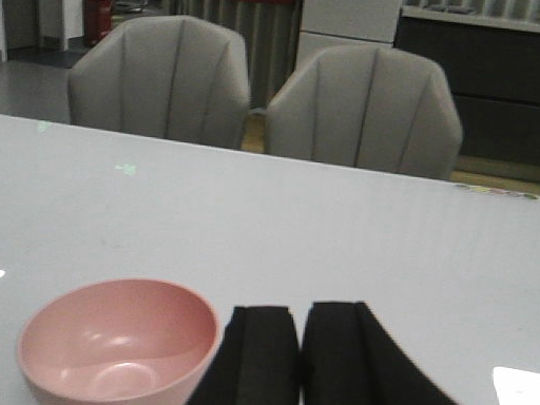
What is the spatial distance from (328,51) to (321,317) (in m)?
1.249

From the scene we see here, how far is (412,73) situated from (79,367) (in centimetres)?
106.9

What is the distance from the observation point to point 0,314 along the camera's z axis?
463mm

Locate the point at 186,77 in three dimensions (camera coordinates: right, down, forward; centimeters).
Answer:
(-21.9, -32.7, 136.9)

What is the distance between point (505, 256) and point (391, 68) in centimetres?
73.1

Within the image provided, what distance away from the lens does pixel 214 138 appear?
4.350 feet

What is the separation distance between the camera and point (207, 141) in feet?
4.419

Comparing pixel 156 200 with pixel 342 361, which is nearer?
pixel 342 361

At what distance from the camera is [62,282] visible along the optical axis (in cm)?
51.7

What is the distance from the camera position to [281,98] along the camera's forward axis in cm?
123.1

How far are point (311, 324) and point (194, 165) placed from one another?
754mm

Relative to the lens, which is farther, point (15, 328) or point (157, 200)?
point (157, 200)

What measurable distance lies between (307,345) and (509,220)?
737 millimetres

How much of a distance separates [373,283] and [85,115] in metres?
1.005

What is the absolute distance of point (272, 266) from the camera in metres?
0.581

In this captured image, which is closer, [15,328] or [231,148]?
[15,328]

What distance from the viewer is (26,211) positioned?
0.648 metres

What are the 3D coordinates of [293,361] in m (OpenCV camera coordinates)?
(0.005, 0.030, 0.099)

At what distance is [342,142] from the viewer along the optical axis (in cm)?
130.1

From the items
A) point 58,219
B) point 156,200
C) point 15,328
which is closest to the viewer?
point 15,328

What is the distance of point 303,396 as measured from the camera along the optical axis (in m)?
0.094

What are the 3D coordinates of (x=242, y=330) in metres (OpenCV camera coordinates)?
(-0.006, 0.027, 0.108)

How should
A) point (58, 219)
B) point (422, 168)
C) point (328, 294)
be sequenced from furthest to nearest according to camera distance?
point (422, 168) → point (58, 219) → point (328, 294)
